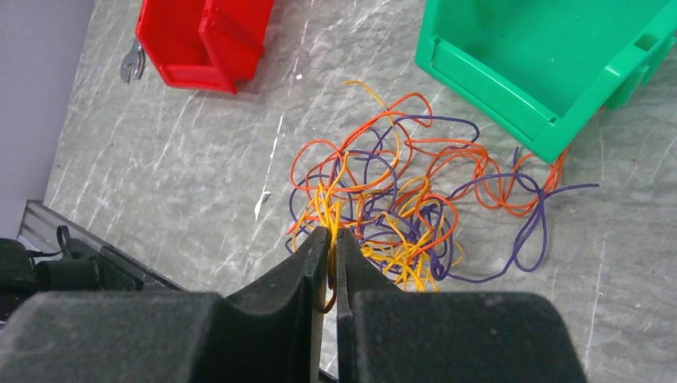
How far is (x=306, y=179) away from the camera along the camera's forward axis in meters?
0.328

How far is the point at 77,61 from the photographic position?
65.0 cm

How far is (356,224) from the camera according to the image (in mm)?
288

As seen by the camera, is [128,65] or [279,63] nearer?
[279,63]

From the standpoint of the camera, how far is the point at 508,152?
0.807 ft

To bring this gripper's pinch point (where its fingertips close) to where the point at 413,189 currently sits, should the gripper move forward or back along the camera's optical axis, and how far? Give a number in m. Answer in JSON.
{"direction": "forward", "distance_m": 0.127}

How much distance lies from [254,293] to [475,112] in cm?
23.4

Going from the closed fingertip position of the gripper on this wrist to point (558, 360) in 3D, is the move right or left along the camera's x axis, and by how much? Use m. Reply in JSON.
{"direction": "right", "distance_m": 0.024}

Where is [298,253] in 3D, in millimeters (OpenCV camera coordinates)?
(-14, 20, 109)

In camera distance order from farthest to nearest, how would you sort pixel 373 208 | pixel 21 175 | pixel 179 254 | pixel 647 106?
pixel 21 175
pixel 179 254
pixel 373 208
pixel 647 106

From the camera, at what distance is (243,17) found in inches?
13.79

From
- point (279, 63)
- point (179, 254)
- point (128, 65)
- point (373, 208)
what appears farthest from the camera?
point (128, 65)

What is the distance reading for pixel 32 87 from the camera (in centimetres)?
59.8

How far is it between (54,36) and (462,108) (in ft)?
2.391

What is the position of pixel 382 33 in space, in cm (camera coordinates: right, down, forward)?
(3.4, -14.0, 31.0)

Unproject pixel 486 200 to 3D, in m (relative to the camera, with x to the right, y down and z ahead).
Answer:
(0.102, 0.008, 0.249)

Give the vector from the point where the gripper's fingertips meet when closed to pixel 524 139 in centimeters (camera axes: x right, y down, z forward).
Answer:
(11.6, -5.0, 6.1)

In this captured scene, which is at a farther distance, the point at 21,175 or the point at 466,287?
the point at 21,175

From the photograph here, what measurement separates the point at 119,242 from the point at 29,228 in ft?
0.950

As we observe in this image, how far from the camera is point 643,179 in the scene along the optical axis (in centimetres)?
20.7

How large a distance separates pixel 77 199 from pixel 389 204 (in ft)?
1.759

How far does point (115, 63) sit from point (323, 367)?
1.818 feet

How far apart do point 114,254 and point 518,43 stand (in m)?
0.531

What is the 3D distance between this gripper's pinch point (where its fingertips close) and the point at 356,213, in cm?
14.9

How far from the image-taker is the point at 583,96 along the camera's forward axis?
17.1 centimetres

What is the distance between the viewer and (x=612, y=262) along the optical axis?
0.684 ft

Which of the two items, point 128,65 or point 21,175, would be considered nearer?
point 128,65
